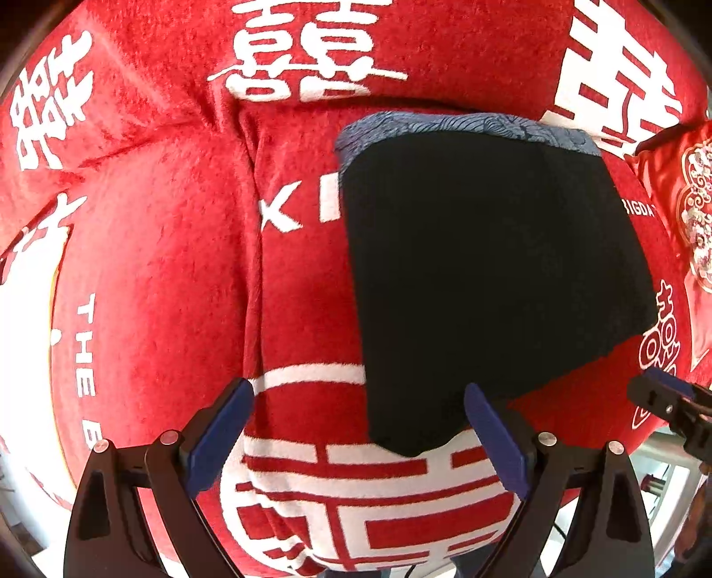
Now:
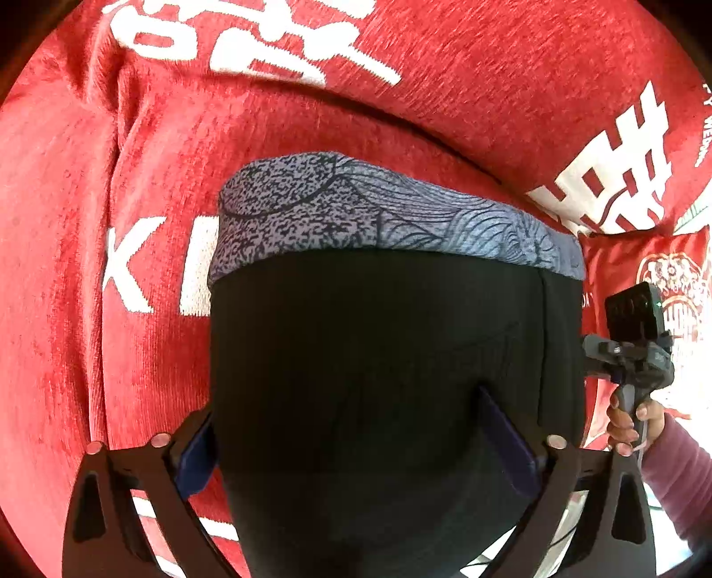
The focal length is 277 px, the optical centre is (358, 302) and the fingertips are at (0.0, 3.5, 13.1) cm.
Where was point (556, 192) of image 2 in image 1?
[563, 112]
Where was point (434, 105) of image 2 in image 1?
[435, 83]
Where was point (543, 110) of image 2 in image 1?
[504, 56]
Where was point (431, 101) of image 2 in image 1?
[432, 81]
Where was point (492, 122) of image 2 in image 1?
[476, 79]
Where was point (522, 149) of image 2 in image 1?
[509, 90]
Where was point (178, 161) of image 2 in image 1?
[299, 154]
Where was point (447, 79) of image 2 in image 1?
[432, 65]
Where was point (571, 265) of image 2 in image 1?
[573, 142]
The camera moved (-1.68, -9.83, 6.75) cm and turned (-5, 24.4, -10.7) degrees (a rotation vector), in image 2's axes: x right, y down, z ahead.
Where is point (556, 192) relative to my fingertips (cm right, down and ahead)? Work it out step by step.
Same point in image 1: (563, 112)
Lens distortion: too large to triangulate
Depth: about 21.2 cm
Right of the camera: about 20.3 cm
Down from the camera: about -11.2 cm
From the fingertips = (right, down, depth) - fingertips = (20.3, -11.2, 21.2) - (0.0, 3.5, 13.1) = (20.3, -14.7, 8.1) cm
If I closed now, would that point be between the fingertips? no
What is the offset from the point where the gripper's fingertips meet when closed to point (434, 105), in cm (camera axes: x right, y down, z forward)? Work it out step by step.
Same point in image 1: (435, 83)
Lens distortion: too large to triangulate
Depth: about 12.7 cm
Right of the camera: about 4.4 cm
Down from the camera: about -11.5 cm
From the fingertips = (right, down, depth) - fingertips = (4.4, -11.5, 12.7) - (0.0, 3.5, 13.1) = (4.4, -15.0, -0.4) cm
If I closed now, would that point be between the fingertips? no
